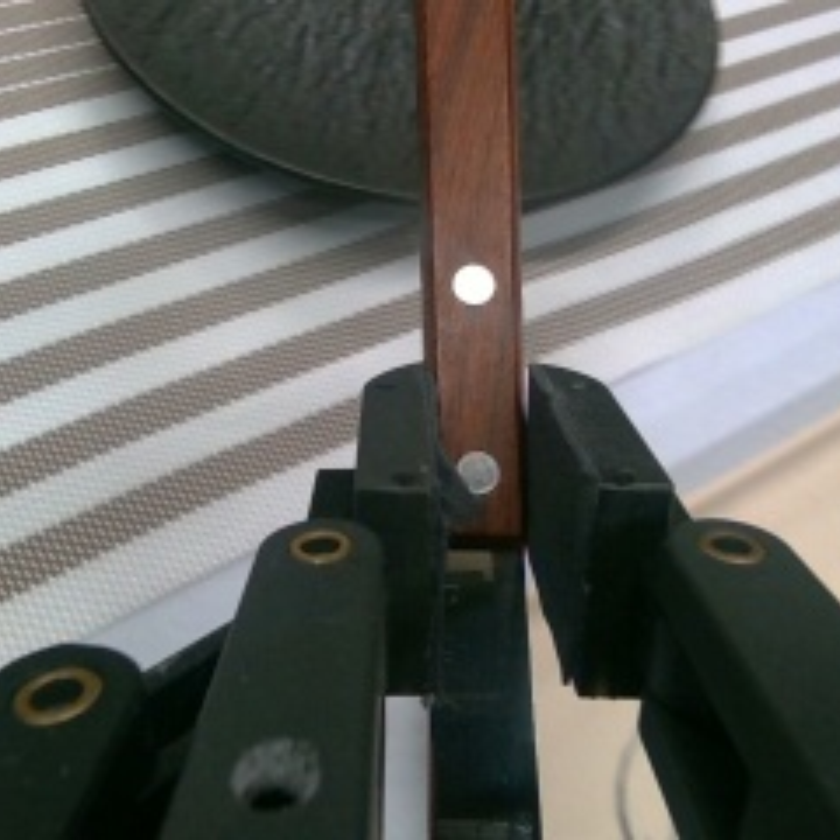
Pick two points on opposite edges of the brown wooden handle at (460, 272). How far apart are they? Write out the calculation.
Physical size ~ 1.2 cm
Edges: (426, 273), (517, 271)
Apparent size = sqrt((517 - 426)**2 + (273 - 271)**2) = 91 px
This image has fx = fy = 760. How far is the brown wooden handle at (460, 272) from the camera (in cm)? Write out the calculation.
Depth = focal length * physical size / apparent size = 760 * 1.2 / 91 = 10.0 cm
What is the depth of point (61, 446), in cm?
17.7
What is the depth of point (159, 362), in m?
0.190
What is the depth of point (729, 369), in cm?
21.8
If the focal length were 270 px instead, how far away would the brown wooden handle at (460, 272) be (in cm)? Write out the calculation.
Depth = focal length * physical size / apparent size = 270 * 1.2 / 91 = 3.6 cm
